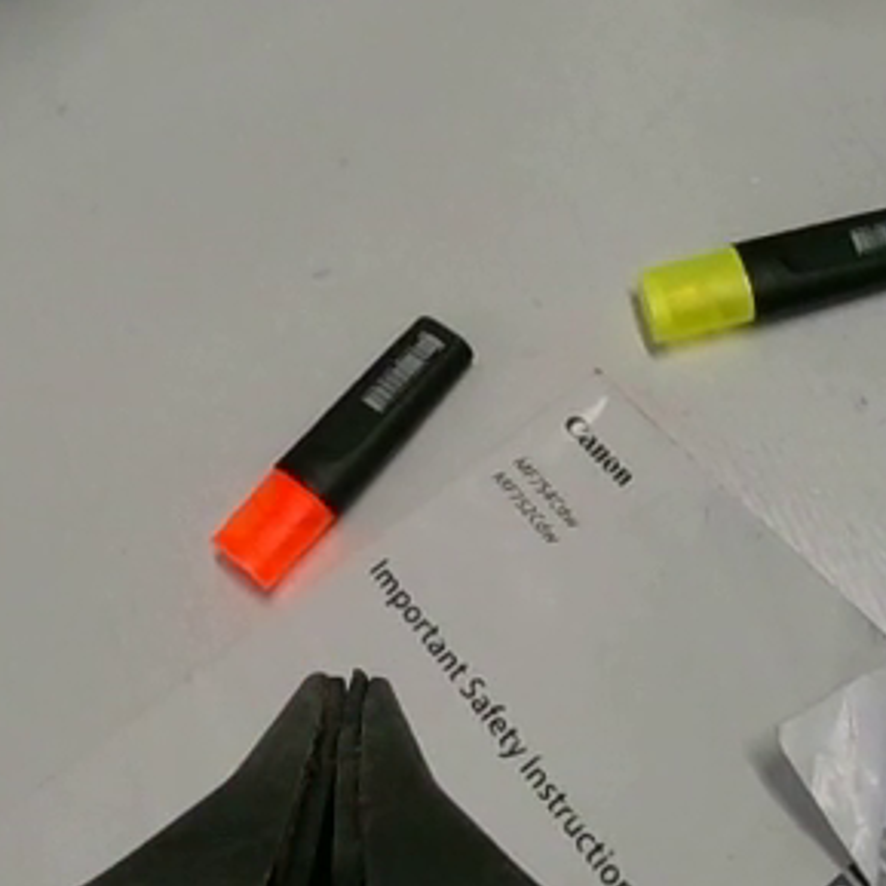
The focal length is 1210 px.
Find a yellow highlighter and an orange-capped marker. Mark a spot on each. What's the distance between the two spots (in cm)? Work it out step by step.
Yellow highlighter: at (755, 280), depth ≈ 37.9 cm
Orange-capped marker: at (354, 439), depth ≈ 38.8 cm
Offset across the image ≈ 13.7 cm
Depth offset = 38.8 − 37.9 = 0.9 cm
Straight-line distance = √(offset across the image² + depth offset²) = √(13.7² + 0.9²) = 13.7 cm
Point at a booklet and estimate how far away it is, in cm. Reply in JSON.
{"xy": [639, 691], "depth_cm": 34.0}
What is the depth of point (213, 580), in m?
0.397
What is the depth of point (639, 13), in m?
0.442
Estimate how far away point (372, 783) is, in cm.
10.7
